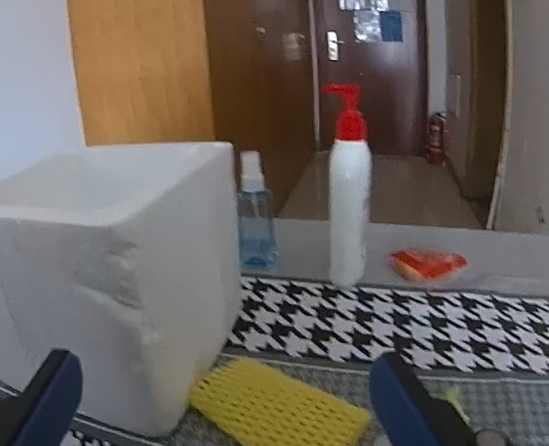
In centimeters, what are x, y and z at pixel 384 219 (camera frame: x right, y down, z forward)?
(65.7, -2.6, 245.6)

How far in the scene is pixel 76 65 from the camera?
4.853 ft

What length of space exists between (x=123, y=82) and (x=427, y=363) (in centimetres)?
149.7

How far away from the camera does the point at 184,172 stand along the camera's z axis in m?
0.257

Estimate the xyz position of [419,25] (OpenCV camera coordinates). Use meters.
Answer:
(1.321, -1.735, 3.294)

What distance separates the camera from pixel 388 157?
12.154 ft

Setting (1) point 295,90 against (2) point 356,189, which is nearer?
(2) point 356,189

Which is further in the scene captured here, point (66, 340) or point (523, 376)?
point (523, 376)

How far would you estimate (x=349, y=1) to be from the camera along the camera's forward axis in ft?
10.997

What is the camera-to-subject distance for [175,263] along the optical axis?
0.807ft

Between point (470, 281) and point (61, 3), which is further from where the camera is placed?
point (61, 3)

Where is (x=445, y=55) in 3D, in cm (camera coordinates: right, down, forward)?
(155.1, -148.7, 334.1)

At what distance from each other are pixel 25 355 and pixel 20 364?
0.018m

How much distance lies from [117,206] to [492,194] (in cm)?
288.8

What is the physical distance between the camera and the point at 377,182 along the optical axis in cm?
308.8

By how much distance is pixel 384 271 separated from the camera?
45.4 centimetres

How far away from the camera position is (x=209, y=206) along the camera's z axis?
0.293 m

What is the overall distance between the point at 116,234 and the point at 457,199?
113.06 inches

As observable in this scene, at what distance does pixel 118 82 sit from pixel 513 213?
1.803 metres

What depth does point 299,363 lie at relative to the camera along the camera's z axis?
326mm

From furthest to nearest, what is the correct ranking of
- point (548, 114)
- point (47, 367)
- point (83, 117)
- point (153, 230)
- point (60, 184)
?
1. point (83, 117)
2. point (548, 114)
3. point (60, 184)
4. point (153, 230)
5. point (47, 367)

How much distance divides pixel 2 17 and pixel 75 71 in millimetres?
437

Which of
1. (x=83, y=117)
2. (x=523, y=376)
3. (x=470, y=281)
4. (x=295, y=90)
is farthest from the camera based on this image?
(x=295, y=90)
